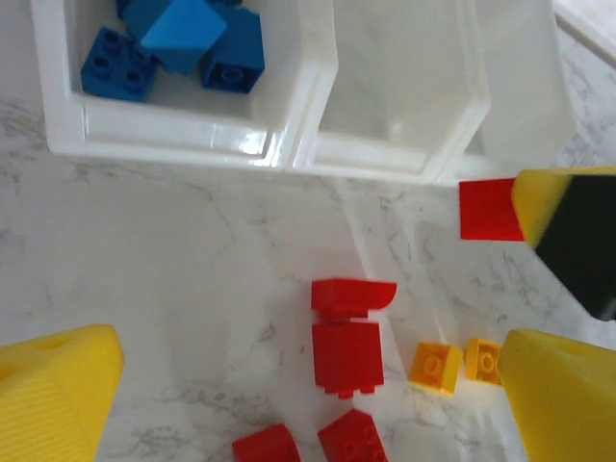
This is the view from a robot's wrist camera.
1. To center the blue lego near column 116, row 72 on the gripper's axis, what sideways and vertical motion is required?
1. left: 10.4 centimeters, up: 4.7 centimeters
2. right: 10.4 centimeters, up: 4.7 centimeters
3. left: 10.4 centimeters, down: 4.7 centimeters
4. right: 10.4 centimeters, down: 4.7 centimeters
1
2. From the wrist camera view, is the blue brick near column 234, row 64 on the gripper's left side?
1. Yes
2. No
1
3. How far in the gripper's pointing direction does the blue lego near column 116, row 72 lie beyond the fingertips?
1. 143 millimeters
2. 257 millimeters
1
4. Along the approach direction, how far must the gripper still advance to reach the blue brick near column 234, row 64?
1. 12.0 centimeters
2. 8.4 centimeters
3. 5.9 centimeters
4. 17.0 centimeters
4
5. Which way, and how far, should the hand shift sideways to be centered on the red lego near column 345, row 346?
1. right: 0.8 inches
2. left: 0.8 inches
1
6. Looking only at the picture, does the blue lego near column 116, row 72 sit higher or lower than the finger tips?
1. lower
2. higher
2
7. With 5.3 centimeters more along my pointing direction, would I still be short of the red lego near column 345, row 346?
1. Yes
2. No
1
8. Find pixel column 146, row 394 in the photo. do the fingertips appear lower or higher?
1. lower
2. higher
2
